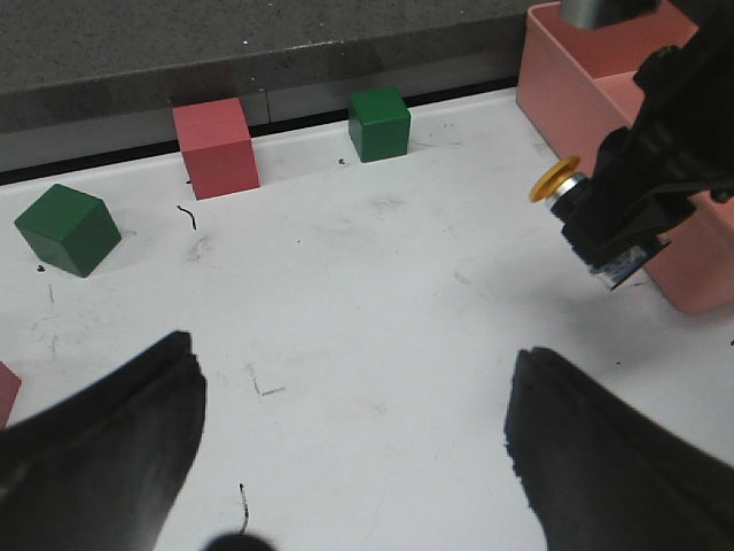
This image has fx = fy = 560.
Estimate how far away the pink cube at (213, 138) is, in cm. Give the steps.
Real size ≈ 8.2 cm
Endpoints: (206, 102), (225, 193)
Size in the image = sqrt((225 - 206)^2 + (193 - 102)^2) = 93 px
Distance = focal length * real size / size in the image = 560 * 8.2 / 93 = 49.4 cm
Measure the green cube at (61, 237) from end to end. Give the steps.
Real size ≈ 7.0 cm
Endpoints: (40, 258), (99, 200)
Size in the image = sqrt((99 - 40)^2 + (258 - 200)^2) = 83 px
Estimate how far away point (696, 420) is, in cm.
39.4
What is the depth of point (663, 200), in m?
0.27
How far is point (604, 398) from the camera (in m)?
0.08
